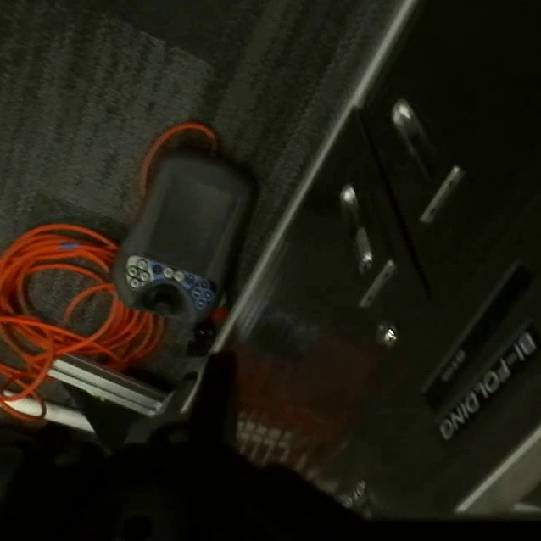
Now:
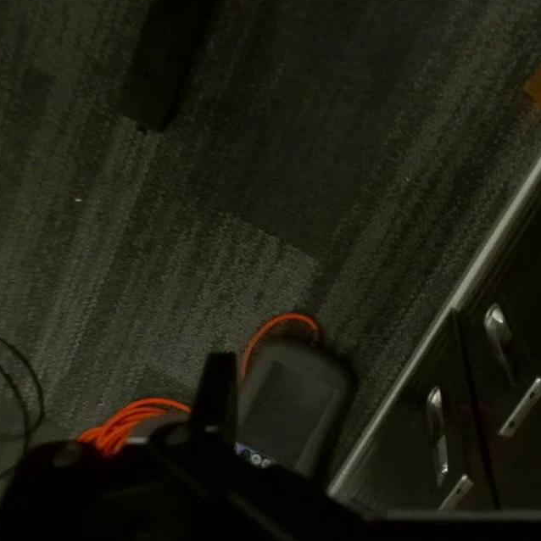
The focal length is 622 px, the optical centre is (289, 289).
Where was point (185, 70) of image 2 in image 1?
out of view
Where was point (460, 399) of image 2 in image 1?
[375, 196]
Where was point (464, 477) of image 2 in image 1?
[389, 263]
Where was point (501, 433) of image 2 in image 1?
[422, 220]
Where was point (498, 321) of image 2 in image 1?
[406, 116]
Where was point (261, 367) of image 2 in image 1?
[162, 183]
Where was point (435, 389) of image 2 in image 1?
[347, 187]
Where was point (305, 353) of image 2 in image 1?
[205, 163]
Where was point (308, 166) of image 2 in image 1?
out of view
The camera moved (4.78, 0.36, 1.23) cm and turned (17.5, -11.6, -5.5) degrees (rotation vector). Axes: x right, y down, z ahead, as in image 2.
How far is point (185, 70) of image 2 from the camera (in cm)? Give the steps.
In image 1: out of view, so can't triangulate
Depth ≈ 82.7 cm
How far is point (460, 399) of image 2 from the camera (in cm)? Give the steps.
In image 1: (375, 196)
Lens distortion: small
Without the rotation = (375, 196) rotated by (-17.5, 11.6, 5.5) degrees = (510, 404)
Shift in x = 510 - 460 = 50 px
Pixels from centre = 510 - 289 = 221 px
Depth = (focal length × move right - pixels from centre × move ahead) / shift = (622 × 4.78 - 221 × 1.23) / 50 = (2973.16 - 271.83) / 50 = 2701.33 / 50 = 54.0 cm
